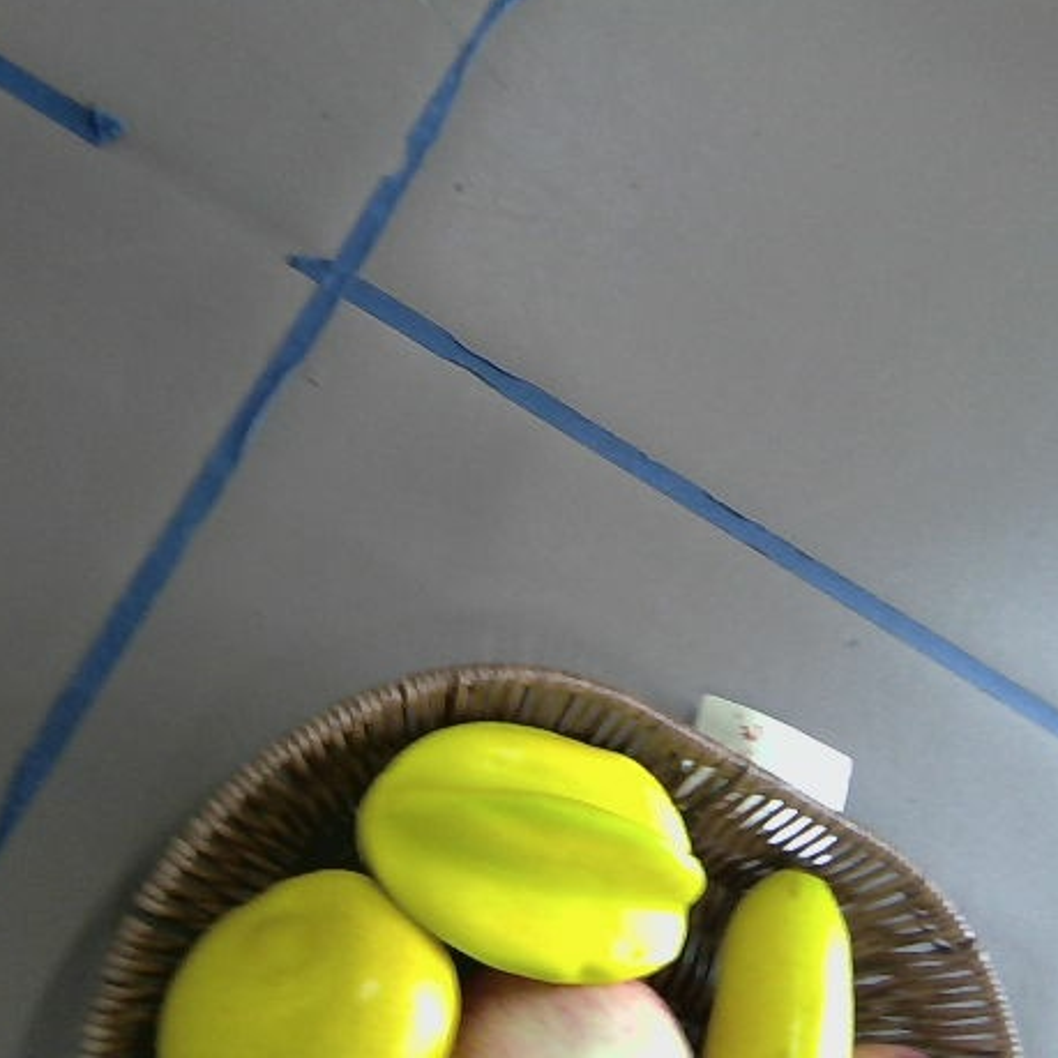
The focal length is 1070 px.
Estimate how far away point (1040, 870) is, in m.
0.43
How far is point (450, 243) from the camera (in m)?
0.39
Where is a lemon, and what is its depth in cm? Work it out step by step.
Position in the image: (316, 966)
Endpoints: (183, 964), (450, 964)
Size in pixels = 450 - 183 = 267 px
Real size ~ 7.1 cm
Distance from the camera = focal length * real size / size in pixels = 1070 * 7.1 / 267 = 28.5 cm
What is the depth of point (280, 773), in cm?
30.5
